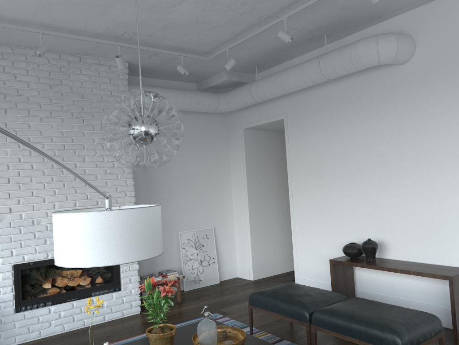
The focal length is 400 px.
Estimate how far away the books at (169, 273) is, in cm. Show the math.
Edge pixels: (158, 274), (177, 271)
Actual size ≈ 26.7 cm
Apparent size = sqrt((177 - 158)^2 + (274 - 271)^2) = 19 px
Depth = focal length * actual size / apparent size = 400 * 26.7 / 19 = 562.1 cm
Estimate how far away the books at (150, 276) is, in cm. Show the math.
Edge pixels: (139, 277), (161, 276)
Actual size ≈ 29.7 cm
Apparent size = sqrt((161 - 139)^2 + (277 - 276)^2) = 22 px
Depth = focal length * actual size / apparent size = 400 * 29.7 / 22 = 540.0 cm
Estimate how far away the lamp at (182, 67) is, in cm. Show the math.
Edge pixels: (181, 56), (188, 74)
Actual size ≈ 23.2 cm
Apparent size = sqrt((188 - 181)^2 + (74 - 56)^2) = 19 px
Depth = focal length * actual size / apparent size = 400 * 23.2 / 19 = 488.4 cm
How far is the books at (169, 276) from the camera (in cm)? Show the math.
Edge pixels: (158, 275), (179, 274)
Actual size ≈ 29.1 cm
Apparent size = sqrt((179 - 158)^2 + (275 - 274)^2) = 21 px
Depth = focal length * actual size / apparent size = 400 * 29.1 / 21 = 554.3 cm
